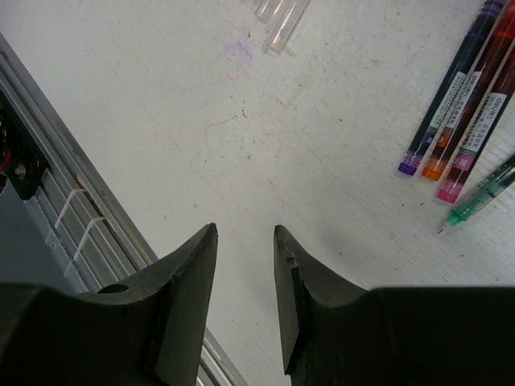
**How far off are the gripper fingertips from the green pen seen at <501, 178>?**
around 13.1 cm

